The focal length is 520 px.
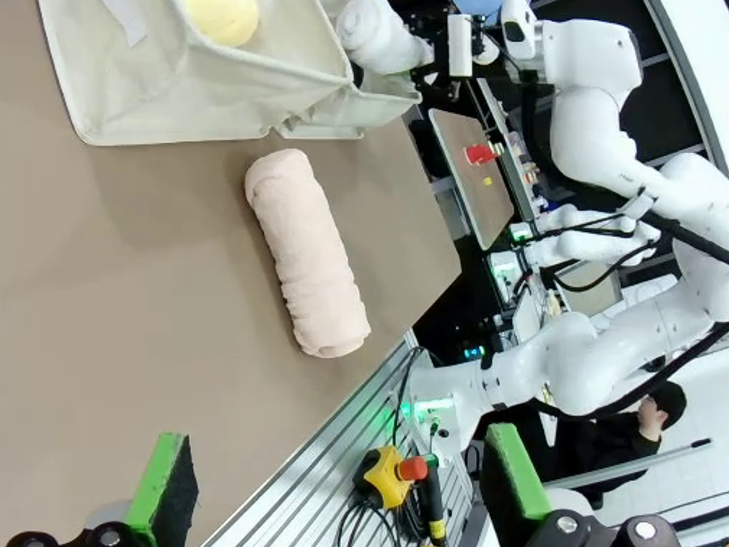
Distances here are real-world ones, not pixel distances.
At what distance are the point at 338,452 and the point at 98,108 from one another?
610mm

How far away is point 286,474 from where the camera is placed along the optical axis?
66.4 centimetres

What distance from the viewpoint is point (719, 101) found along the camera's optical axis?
3329 mm

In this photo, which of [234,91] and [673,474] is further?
[673,474]

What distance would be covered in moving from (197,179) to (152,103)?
118mm

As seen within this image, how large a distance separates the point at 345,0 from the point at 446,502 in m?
1.000

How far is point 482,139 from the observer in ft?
8.845

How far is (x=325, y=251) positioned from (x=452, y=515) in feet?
2.674

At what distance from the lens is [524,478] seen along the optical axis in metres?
0.112

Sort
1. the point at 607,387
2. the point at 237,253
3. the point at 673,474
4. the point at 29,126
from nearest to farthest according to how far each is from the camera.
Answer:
the point at 29,126 < the point at 237,253 < the point at 607,387 < the point at 673,474

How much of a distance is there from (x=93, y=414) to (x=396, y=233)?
641 millimetres

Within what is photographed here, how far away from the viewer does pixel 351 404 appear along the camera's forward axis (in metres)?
0.863

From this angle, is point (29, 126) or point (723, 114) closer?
point (29, 126)

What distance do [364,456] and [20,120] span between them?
2.342 feet

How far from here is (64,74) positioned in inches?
13.91

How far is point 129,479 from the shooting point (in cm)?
31.0

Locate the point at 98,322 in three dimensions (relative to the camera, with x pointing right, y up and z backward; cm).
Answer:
(-18.5, -3.3, -33.2)

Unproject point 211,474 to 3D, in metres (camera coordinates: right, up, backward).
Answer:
(-0.119, -0.157, -0.376)

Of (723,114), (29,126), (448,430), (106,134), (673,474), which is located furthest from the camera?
(723,114)

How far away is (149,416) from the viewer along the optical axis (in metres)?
0.345

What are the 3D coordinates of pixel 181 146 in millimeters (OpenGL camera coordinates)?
(-173, 123, -468)

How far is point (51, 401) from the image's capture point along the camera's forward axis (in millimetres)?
279

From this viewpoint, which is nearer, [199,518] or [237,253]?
[199,518]
